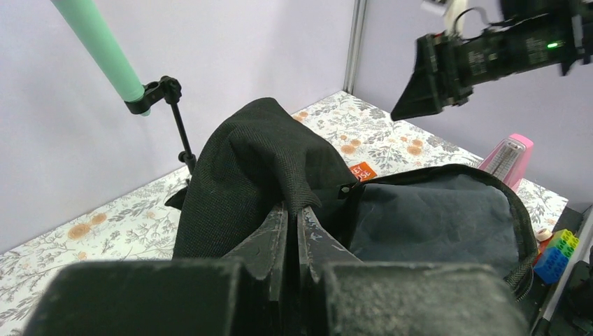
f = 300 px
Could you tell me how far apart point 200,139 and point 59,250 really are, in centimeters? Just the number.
36.4
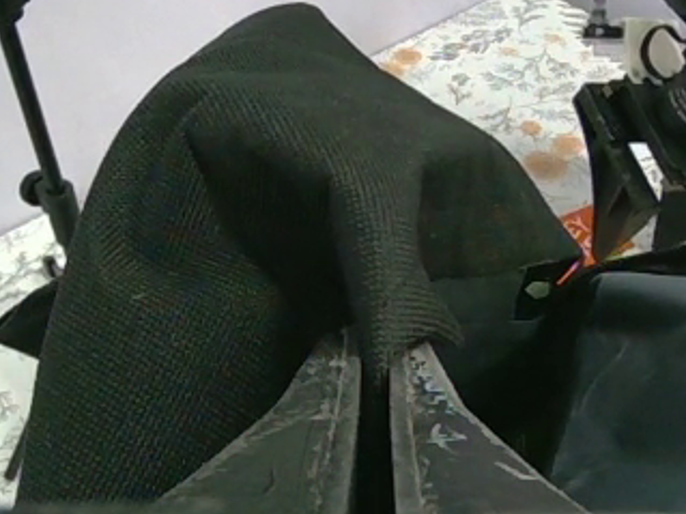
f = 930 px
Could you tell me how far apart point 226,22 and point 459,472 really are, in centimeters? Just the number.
74.2
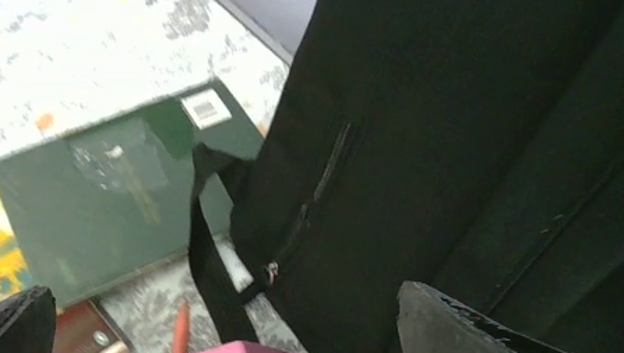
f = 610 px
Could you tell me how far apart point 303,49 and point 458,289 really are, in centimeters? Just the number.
12.2
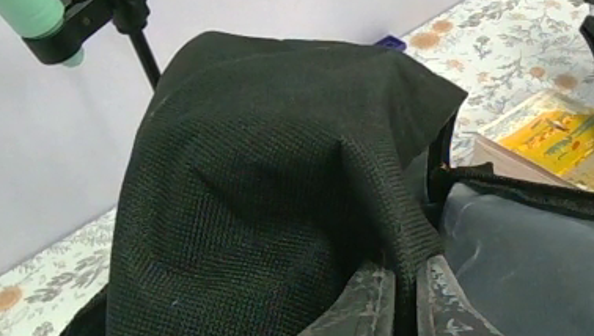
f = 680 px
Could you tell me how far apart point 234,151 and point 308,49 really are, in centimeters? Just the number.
6.2
